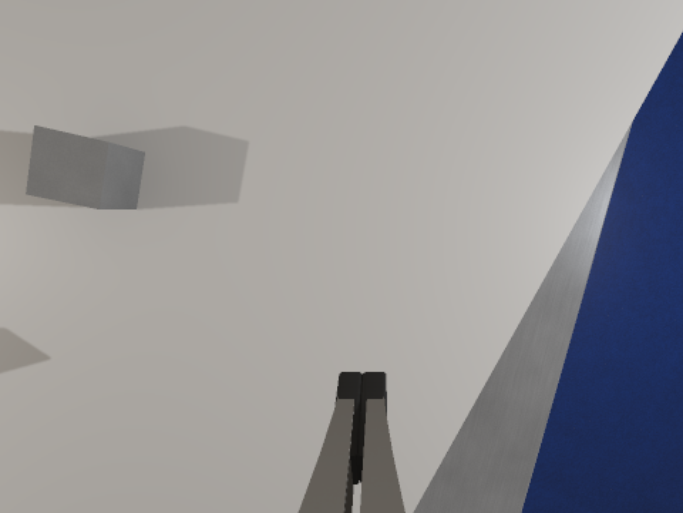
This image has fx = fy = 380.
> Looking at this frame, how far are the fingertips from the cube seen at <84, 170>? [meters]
0.16 m
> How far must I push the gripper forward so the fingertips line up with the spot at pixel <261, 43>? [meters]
0.14 m
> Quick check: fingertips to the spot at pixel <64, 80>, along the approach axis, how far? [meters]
0.12 m
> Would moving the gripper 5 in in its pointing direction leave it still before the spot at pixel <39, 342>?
no
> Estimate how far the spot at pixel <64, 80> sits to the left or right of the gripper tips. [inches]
left: 6 in
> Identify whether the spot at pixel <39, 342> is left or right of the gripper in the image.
left
